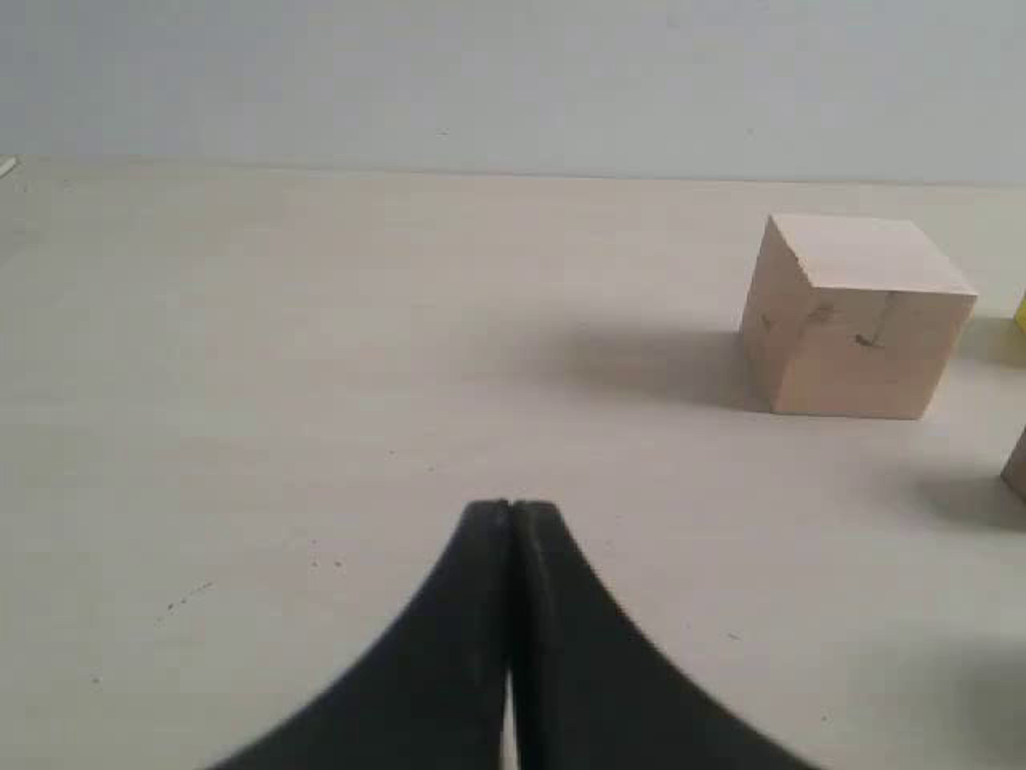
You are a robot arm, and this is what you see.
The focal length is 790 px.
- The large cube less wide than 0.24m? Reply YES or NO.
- YES
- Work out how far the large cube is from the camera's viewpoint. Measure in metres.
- 0.386m
